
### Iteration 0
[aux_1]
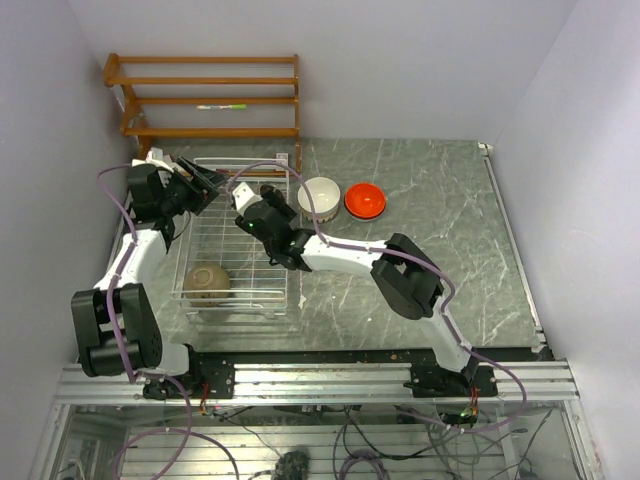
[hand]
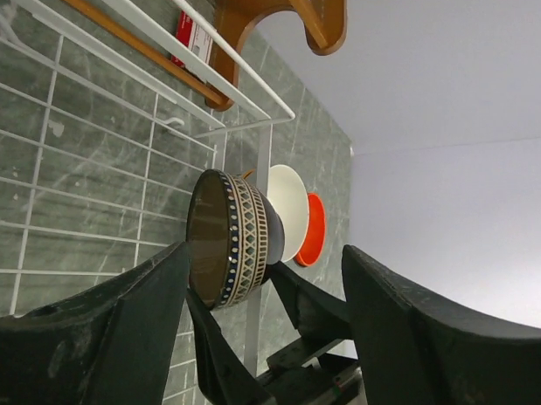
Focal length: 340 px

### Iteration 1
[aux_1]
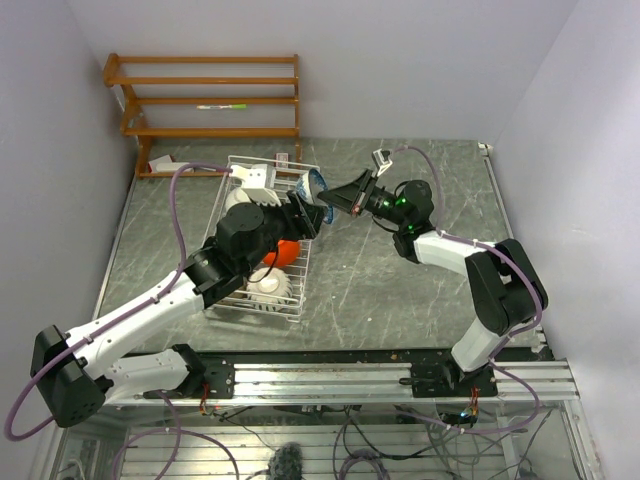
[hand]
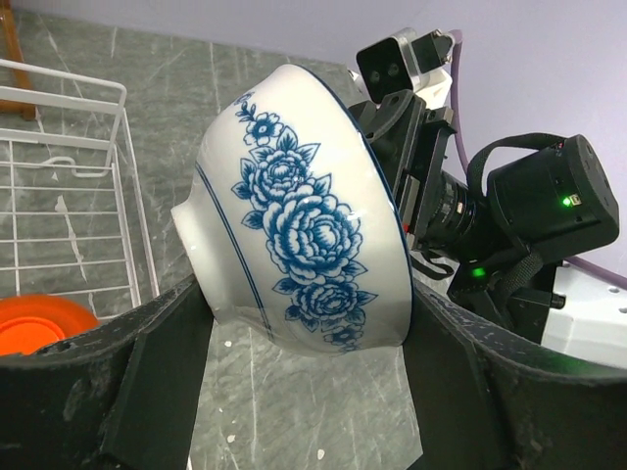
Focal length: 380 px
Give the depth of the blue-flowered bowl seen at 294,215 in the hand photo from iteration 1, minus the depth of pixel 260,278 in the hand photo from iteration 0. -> -154 millimetres.
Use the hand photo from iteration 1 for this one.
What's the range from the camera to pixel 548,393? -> ~53 millimetres.
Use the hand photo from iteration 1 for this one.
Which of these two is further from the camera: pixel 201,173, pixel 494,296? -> Pixel 494,296.
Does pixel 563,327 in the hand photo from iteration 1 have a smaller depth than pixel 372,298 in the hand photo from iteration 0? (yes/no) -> No.
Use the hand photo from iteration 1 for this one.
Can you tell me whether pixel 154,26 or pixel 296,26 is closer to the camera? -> Pixel 154,26.
